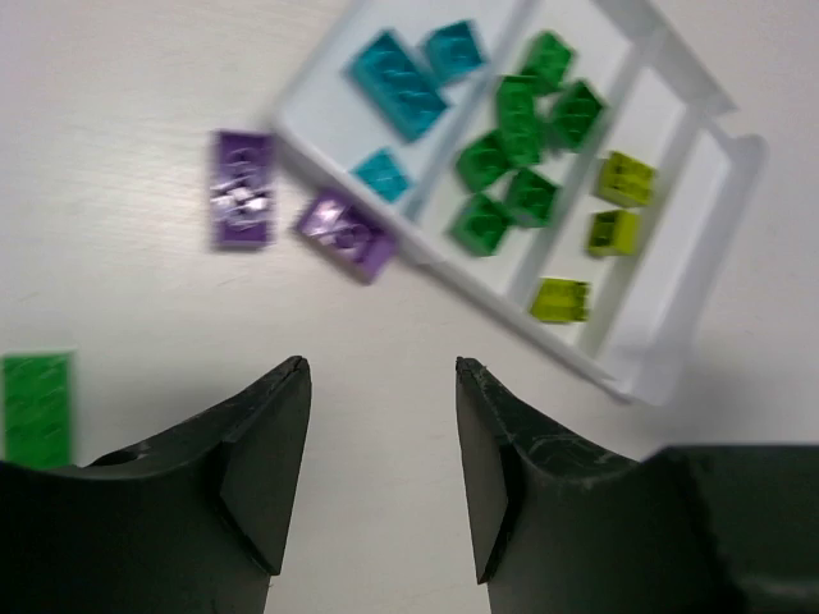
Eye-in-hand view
I need the distance from the fingertips to the small green lego at (481,224). Report lengths in centimetres. Answer in JSON. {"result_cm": 22.1}
how much further does the gripper need to advance to be level with the purple brick at (346,233)
Report lengths in centimetres. Answer in JSON. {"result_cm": 15.4}
can u tell if the purple brick at (346,233) is left or right of gripper
Answer in JSON. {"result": "left"}
